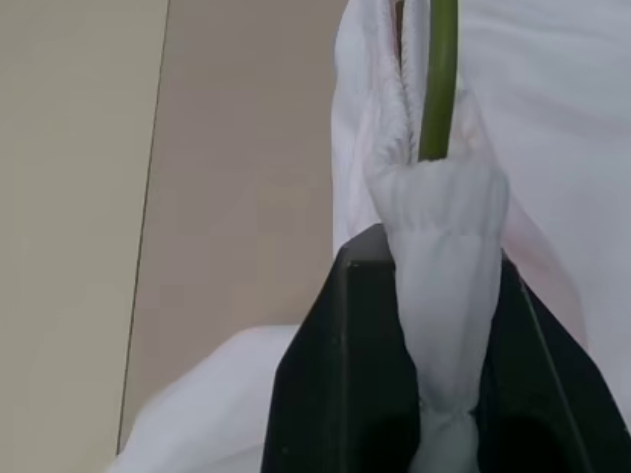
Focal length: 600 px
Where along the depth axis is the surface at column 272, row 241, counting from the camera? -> around 0.284 metres
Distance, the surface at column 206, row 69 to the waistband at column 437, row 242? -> around 0.325 metres
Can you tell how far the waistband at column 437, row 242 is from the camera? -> around 0.063 metres
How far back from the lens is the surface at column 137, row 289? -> around 0.298 metres
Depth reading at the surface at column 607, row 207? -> around 0.231 metres
